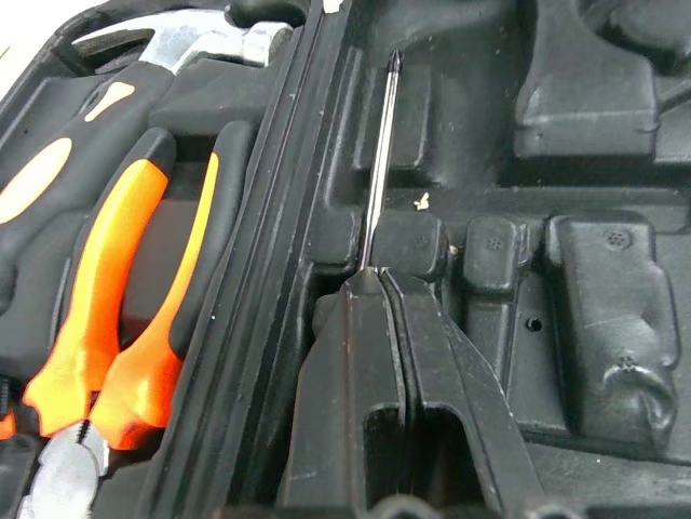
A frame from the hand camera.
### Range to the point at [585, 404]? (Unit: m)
0.084 meters

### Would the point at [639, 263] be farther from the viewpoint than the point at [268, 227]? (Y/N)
N

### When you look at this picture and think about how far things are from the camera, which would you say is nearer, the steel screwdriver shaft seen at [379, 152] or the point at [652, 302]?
the point at [652, 302]

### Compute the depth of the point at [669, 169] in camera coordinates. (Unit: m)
0.109 meters

